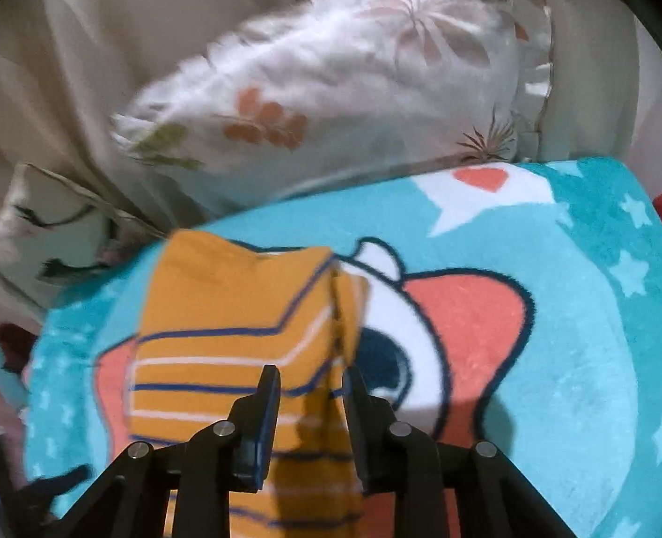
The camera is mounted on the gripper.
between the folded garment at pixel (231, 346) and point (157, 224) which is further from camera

Point (157, 224)

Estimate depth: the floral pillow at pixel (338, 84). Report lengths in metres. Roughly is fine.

0.22 metres

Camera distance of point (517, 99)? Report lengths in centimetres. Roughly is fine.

22 centimetres

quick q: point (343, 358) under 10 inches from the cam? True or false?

True

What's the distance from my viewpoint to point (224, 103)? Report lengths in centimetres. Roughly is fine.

23 centimetres

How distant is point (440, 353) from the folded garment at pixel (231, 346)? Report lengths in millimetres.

155 millimetres

